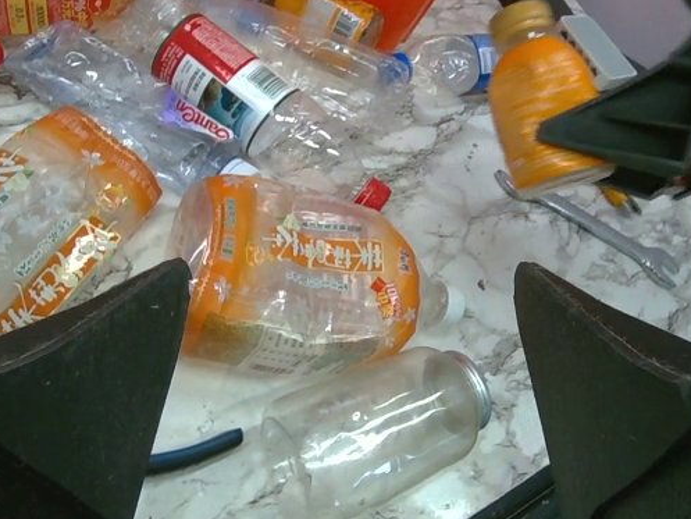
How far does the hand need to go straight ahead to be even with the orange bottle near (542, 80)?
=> roughly 7.4in
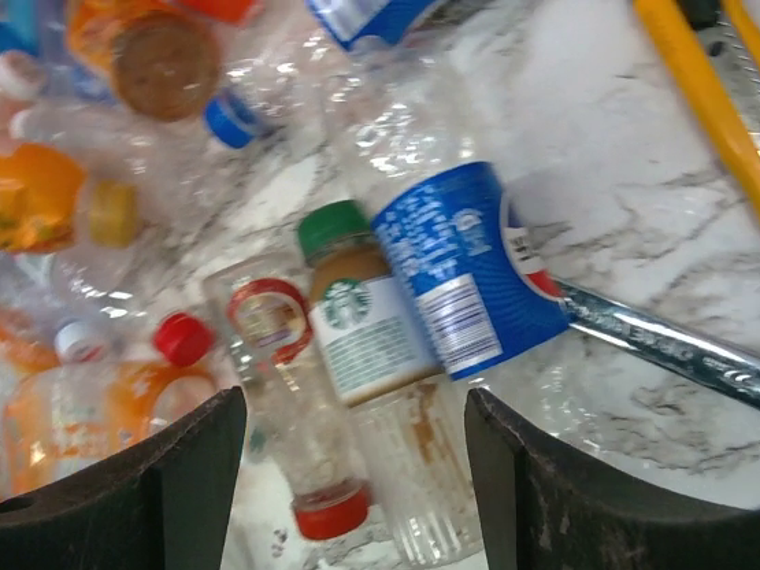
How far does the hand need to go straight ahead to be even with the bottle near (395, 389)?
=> roughly 2.0in
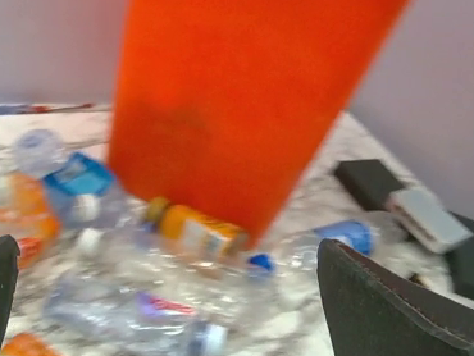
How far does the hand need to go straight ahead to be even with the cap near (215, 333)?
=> roughly 4.7in
